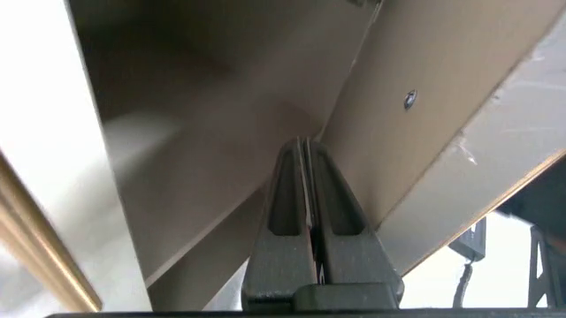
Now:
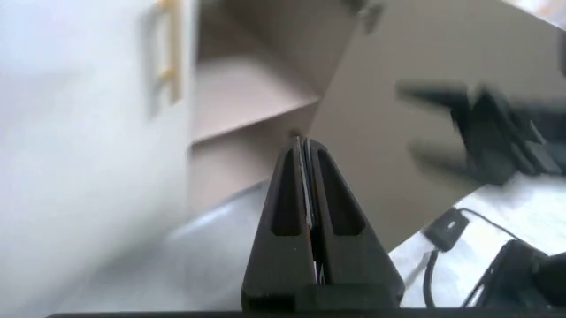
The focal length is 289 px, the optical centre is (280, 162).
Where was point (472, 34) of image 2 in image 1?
out of view
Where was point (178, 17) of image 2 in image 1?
out of view
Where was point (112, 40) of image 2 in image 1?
out of view
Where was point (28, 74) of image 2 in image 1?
out of view
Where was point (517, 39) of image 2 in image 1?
out of view
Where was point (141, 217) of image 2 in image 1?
out of view
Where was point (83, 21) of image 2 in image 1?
out of view
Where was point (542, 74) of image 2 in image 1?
out of view
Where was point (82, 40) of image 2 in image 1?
out of view
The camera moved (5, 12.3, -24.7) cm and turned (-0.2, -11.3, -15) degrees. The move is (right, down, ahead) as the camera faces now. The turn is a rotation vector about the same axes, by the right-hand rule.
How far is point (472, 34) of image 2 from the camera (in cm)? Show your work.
Match in image 1: out of view, so can't triangulate
Depth by eye: about 47.2 cm
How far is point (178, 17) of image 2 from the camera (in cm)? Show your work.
Match in image 1: out of view, so can't triangulate
Depth by eye: about 31.4 cm
